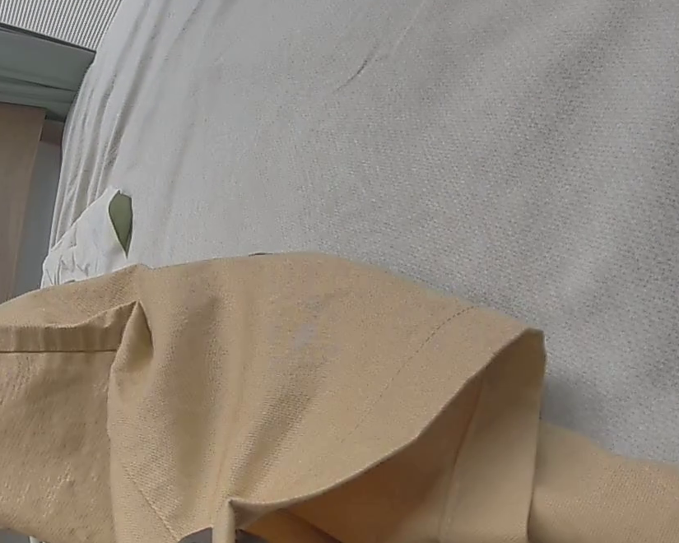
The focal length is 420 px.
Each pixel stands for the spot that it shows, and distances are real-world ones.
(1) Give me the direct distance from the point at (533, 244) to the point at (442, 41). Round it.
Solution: I get 11cm.
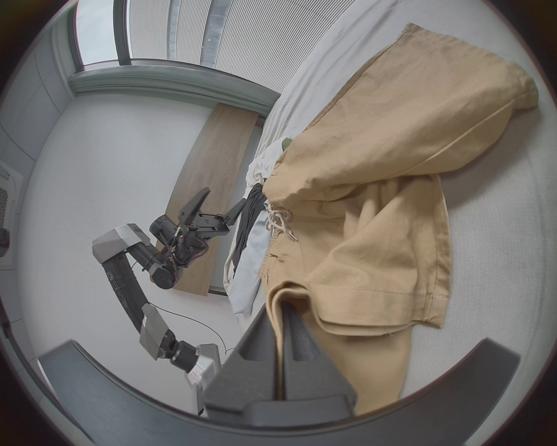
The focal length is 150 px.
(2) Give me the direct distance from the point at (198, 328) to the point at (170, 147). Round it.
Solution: I get 131cm.
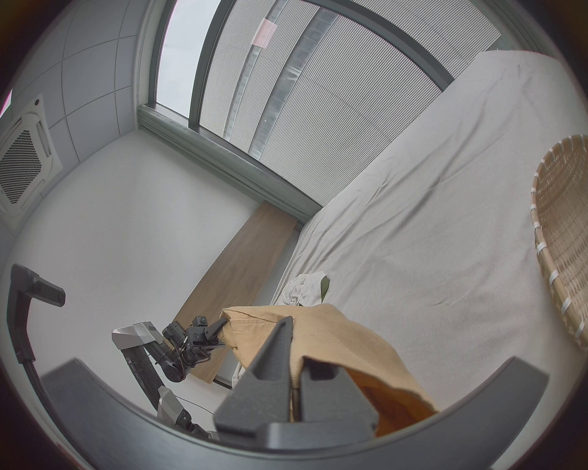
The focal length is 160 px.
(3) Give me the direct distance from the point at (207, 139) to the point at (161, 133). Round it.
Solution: I get 68cm.
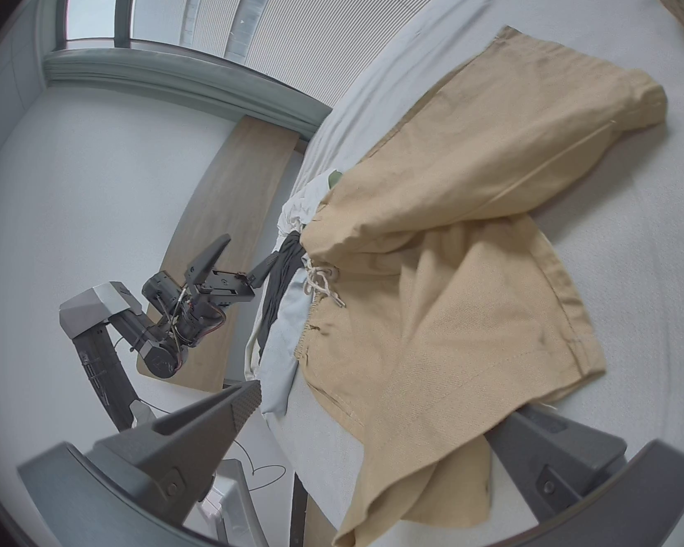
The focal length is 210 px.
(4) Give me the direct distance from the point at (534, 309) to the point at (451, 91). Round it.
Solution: I get 27cm.
